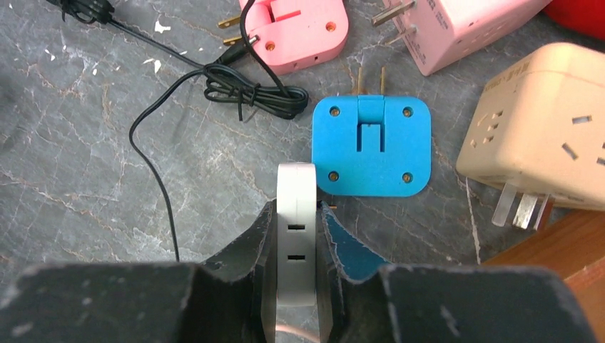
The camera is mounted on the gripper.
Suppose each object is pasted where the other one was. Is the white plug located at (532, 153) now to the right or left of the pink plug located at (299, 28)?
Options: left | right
left
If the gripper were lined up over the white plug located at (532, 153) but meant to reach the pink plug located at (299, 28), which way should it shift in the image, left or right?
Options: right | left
left
